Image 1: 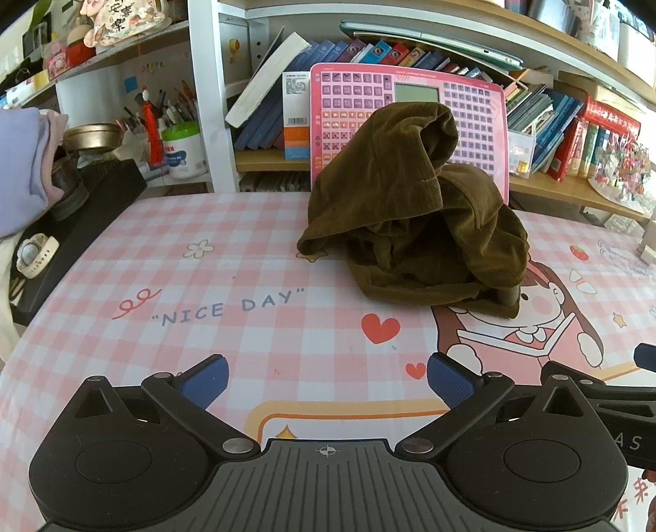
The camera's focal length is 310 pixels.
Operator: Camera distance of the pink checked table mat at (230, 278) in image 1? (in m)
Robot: around 0.314 metres
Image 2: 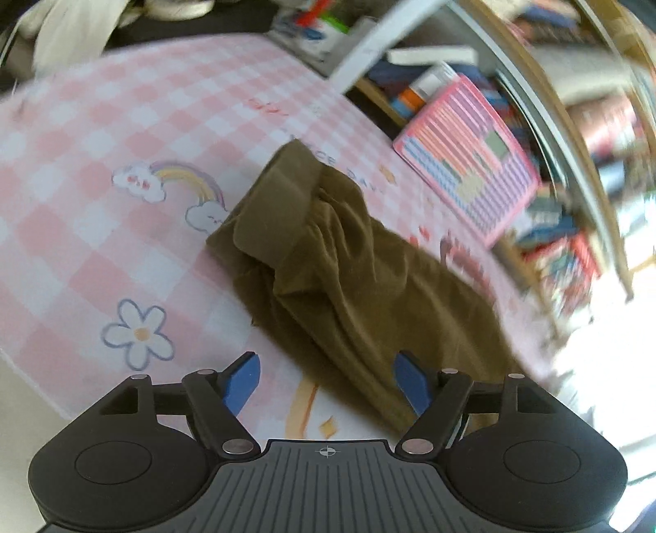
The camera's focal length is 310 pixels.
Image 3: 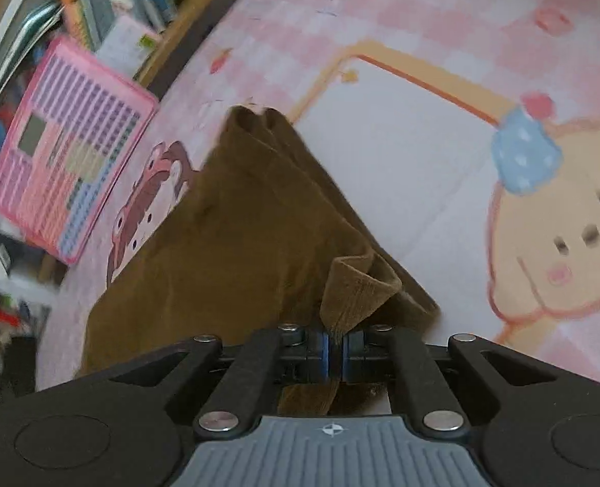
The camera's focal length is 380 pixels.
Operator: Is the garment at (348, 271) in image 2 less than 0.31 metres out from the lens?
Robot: yep
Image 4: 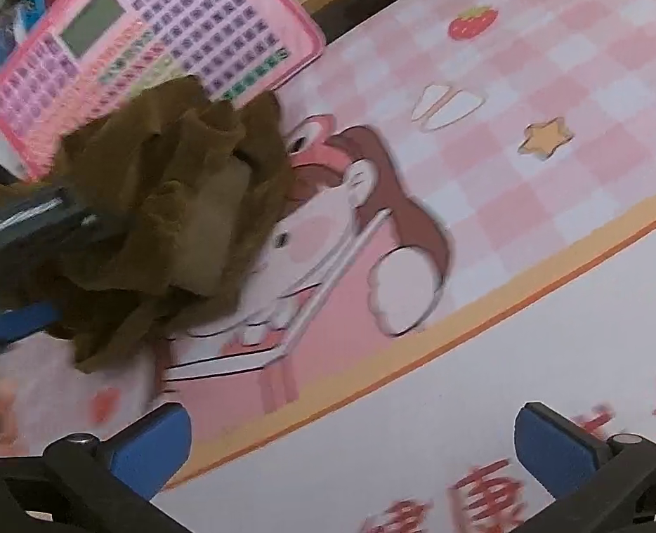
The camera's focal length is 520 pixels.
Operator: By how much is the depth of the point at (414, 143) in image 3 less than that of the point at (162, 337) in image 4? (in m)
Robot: 0.155 metres
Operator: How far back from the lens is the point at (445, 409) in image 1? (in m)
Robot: around 0.203 metres
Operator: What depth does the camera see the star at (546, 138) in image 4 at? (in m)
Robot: around 0.229 metres
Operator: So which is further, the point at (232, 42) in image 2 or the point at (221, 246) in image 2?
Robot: the point at (232, 42) in image 2
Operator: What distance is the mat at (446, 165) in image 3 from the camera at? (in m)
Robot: around 0.163 metres
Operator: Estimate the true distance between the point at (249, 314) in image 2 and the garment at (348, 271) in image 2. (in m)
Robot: around 0.067 metres
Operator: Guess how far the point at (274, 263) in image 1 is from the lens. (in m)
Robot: around 0.333 metres
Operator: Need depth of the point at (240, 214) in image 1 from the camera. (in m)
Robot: around 0.414 metres
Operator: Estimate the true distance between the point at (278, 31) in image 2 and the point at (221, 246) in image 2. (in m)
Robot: around 0.591 metres
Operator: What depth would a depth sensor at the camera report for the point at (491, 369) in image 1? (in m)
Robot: around 0.227 metres
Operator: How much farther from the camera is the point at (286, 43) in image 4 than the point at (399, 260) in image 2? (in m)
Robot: 0.177 metres
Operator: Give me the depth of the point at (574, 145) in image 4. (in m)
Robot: around 0.217 metres
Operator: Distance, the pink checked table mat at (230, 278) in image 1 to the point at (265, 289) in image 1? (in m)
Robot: around 0.045 metres
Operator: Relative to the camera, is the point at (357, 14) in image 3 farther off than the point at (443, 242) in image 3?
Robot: yep
